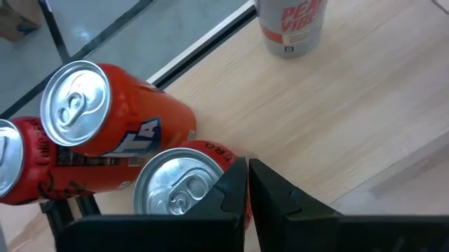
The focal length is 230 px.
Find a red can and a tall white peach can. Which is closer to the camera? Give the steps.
Red can: pixel (186, 183), depth ≈ 13.8 cm
Tall white peach can: pixel (291, 24), depth ≈ 17.1 cm
Depths: 13.8 < 17.1
Answer: red can
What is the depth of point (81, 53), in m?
1.496
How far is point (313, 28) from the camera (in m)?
0.184
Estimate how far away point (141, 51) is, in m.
1.365
